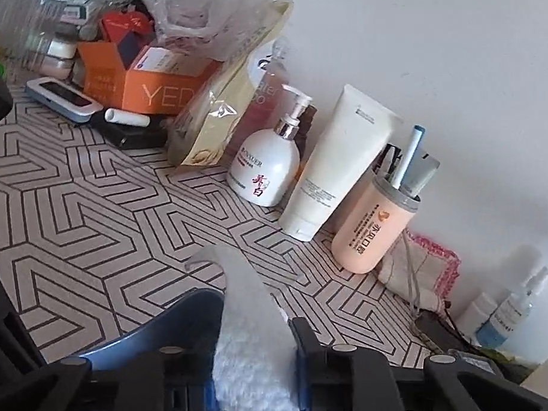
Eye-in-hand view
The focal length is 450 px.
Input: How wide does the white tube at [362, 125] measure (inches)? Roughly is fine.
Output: 2 in
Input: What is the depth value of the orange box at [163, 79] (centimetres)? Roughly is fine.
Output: 54 cm
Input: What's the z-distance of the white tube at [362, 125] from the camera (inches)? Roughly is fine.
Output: 18 in
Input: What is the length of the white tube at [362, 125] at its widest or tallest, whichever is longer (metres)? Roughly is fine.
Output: 0.18 m
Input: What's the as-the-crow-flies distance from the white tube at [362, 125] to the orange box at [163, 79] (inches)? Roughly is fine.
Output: 10 in
